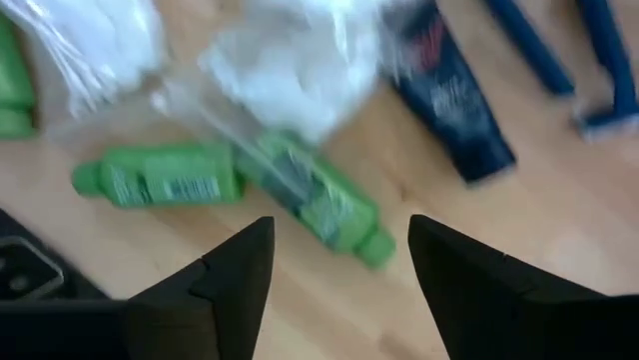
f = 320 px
As the crow flies, pixel column 57, row 252 to the dark stick at column 449, row 90 is 27.2 centimeters.
From where the picture was taken, pixel column 287, row 101 is about 16.3 centimeters away.
The range from the camera to the dark stick at column 449, row 90 is 16.8 centimeters.
The distance between the lens and pixel column 178, row 56 is 19.1 centimeters.
The picture puts pixel column 57, row 252 at a depth of 22.3 centimeters.
As the crow flies, pixel column 287, row 101 to pixel column 487, row 261 is 12.0 centimeters.
In camera coordinates, pixel column 163, row 87 has a depth of 18.0 centimeters.
The actual distance between pixel column 310, row 240 and pixel column 163, row 87 is close to 12.3 centimeters.
